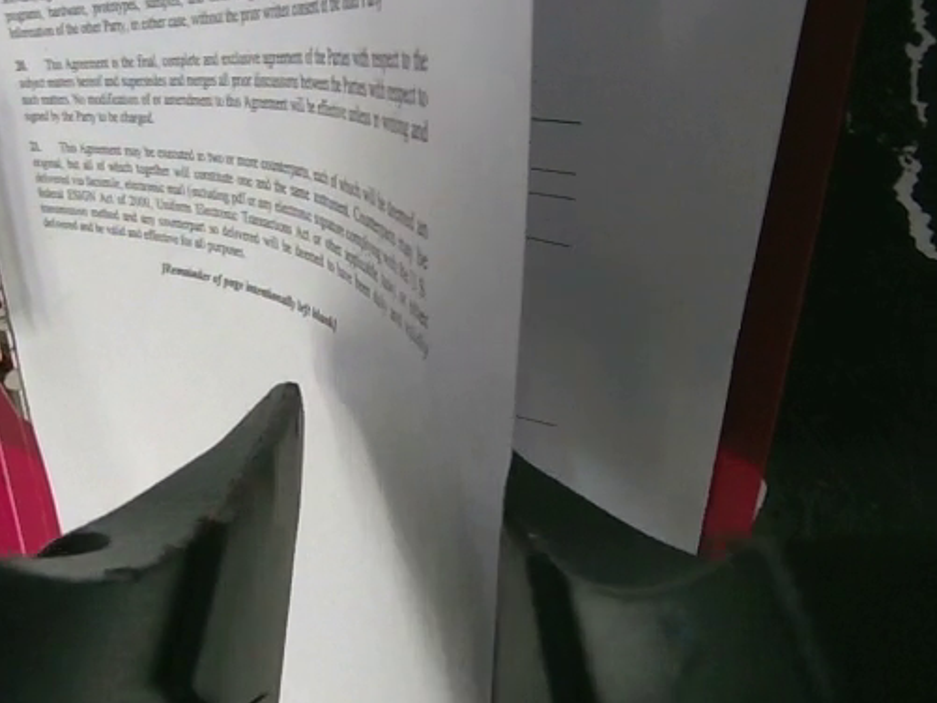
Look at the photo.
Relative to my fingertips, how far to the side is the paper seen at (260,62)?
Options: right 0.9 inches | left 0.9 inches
left 0.9 inches
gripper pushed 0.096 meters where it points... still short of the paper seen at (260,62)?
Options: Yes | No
No
